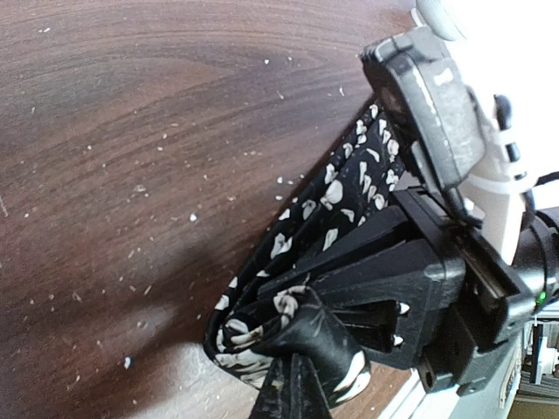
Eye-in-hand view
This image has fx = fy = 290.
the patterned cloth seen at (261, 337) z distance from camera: 9.4 cm
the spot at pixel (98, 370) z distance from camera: 9.4 cm
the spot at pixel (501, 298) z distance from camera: 7.9 cm
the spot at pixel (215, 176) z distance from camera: 13.9 cm
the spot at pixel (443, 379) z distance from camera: 9.9 cm
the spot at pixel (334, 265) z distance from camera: 12.4 cm
